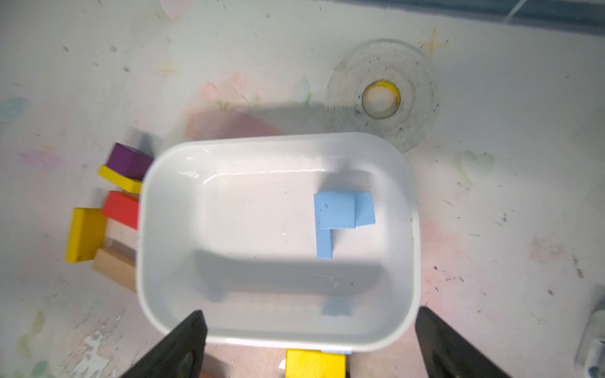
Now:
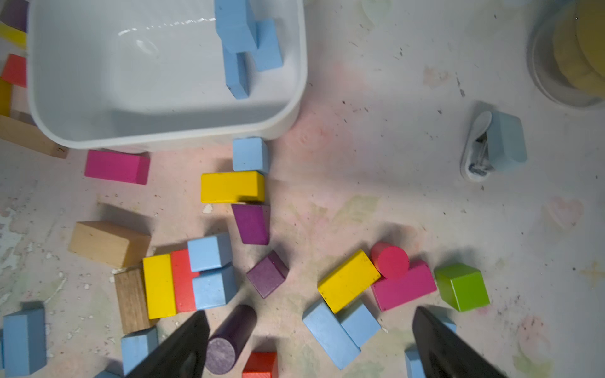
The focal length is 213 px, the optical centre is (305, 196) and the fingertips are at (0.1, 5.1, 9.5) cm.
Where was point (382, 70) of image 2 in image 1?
[481, 236]
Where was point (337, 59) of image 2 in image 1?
[430, 219]
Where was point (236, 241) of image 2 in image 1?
out of view
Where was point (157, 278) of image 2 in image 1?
out of view
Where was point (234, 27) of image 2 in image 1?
[336, 217]
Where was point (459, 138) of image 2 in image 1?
[575, 327]
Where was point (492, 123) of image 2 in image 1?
out of view
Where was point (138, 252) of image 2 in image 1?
out of view
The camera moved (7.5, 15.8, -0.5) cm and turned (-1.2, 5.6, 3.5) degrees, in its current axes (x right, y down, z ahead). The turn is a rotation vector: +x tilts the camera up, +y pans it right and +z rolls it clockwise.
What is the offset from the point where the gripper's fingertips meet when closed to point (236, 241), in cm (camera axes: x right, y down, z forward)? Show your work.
Same point in image 1: out of view, so can't triangulate
Depth ≈ 23.7 cm
Right of the camera ≈ -7.7 cm
Down from the camera ≈ 4.7 cm
From the fingertips = (right, down, depth) - fingertips = (-7.7, 4.7, 23.7) - (0.1, 5.1, 9.5) = (-7.8, -0.4, 14.2) cm
Is that point where the fingertips would close? no
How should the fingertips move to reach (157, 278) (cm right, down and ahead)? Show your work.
Same point in image 1: out of view, so can't triangulate
Depth ≈ 22.3 cm
Right of the camera ≈ -15.6 cm
Down from the camera ≈ 8.0 cm
From the fingertips = (right, down, depth) - fingertips = (-15.6, 8.0, 22.3) - (0.1, 5.1, 9.5) = (-15.7, 2.9, 12.8) cm
Is that point where the fingertips would close? no
